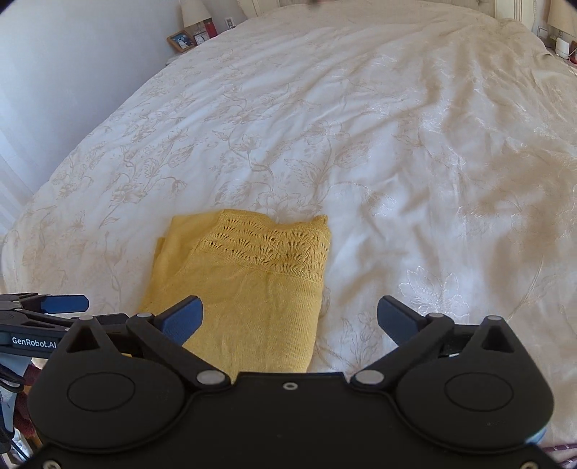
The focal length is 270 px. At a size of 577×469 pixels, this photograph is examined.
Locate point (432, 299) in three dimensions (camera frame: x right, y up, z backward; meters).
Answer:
(0.134, -0.059, -0.224)

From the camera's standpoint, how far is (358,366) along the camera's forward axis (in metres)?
0.203

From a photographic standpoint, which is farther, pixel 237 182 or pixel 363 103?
pixel 363 103

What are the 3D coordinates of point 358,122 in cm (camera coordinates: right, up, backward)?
(10.6, 18.2, -39.0)

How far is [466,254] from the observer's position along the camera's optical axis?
23.9 cm

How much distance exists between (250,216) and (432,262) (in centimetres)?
21.0

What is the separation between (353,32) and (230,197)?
2.503 ft

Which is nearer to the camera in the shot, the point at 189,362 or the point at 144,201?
the point at 189,362

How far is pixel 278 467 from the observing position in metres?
0.033

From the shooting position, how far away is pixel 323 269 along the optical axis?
0.842ft

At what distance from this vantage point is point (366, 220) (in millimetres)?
291

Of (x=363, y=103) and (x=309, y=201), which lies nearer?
(x=309, y=201)

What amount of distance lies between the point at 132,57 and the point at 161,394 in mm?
1975

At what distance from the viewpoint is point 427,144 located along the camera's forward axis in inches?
13.00

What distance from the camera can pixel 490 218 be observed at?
0.244 m

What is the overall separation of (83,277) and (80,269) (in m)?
0.027

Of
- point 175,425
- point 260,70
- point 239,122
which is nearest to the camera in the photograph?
point 175,425

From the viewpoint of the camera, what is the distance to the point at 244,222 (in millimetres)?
307

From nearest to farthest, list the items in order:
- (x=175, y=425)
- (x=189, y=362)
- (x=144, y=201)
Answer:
1. (x=175, y=425)
2. (x=189, y=362)
3. (x=144, y=201)

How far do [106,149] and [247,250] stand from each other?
23.54 inches

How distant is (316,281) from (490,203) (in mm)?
229

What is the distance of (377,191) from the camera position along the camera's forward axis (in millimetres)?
308

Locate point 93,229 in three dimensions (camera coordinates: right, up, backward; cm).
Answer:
(-37.6, 1.5, -40.9)
